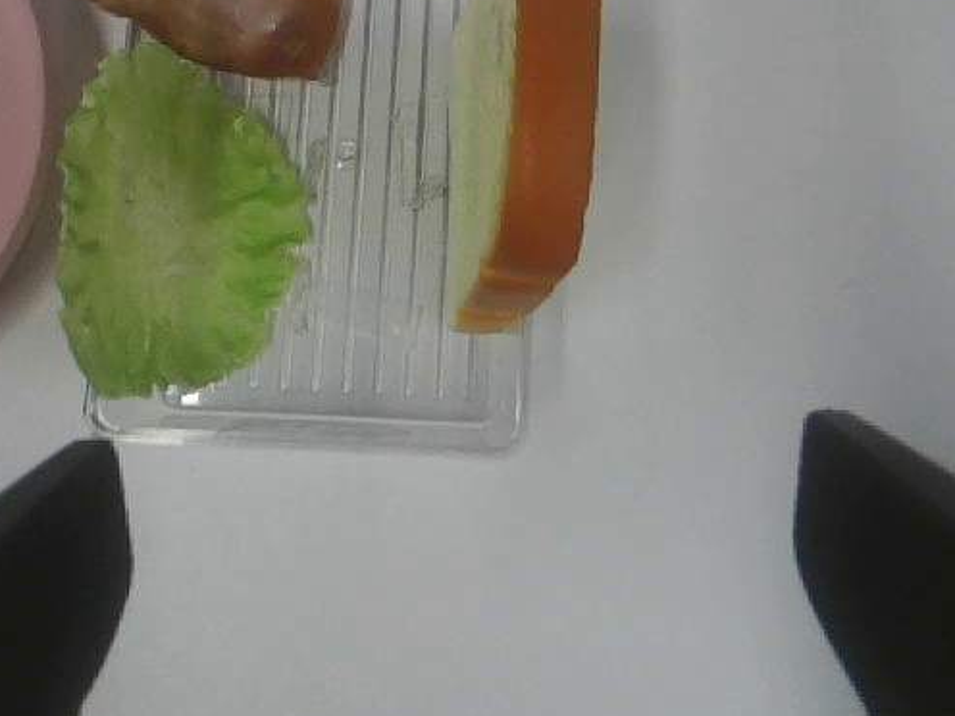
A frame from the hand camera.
Vertical direction in the photo, the lettuce to the tray near (364, 368): down.
In the image, the sideways direction away from the longer bacon strip for the gripper is right.
The lettuce sits, compared with the tray near (364, 368), to the left in the photo.
The vertical direction in the picture that takes the longer bacon strip to the lettuce is down.
